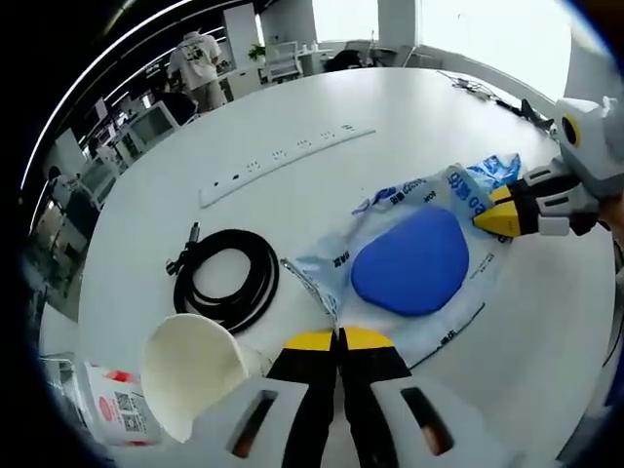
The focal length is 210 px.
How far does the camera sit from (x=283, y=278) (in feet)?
0.561

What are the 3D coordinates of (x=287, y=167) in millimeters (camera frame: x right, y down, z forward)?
(-61, -98, 260)

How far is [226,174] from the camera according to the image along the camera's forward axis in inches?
10.69

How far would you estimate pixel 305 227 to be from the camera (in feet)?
0.655

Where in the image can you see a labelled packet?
(112, 413)

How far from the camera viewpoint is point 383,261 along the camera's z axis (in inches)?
5.98

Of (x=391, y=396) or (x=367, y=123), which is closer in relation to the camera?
(x=391, y=396)

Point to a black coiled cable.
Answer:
(226, 278)

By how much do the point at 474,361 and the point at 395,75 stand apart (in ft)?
2.977

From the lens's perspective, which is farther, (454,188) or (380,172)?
(380,172)

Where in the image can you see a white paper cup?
(190, 375)

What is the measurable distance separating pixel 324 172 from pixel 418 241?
147mm

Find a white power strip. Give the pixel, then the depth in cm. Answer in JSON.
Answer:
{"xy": [283, 159], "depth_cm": 27.3}

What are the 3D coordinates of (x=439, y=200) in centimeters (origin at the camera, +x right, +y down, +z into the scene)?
(10.2, -3.8, 17.7)

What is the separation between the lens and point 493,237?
158 mm

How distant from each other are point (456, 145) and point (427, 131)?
0.060 m

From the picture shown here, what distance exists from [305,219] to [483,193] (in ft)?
0.590

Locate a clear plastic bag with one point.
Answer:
(458,200)

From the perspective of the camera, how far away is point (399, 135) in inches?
11.47

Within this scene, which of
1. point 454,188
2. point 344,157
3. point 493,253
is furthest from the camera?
point 344,157

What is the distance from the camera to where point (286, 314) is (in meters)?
0.153

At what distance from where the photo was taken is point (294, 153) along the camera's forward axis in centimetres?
27.8
